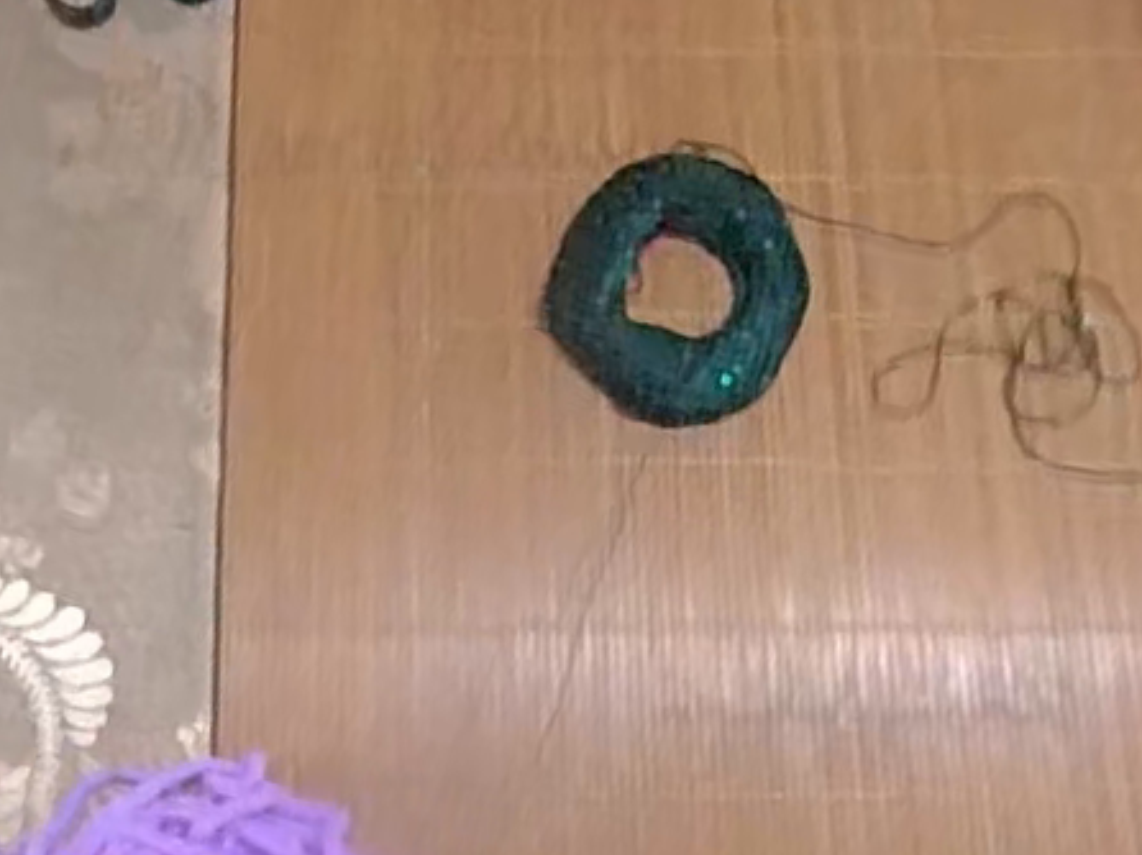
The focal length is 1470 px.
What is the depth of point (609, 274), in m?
0.561
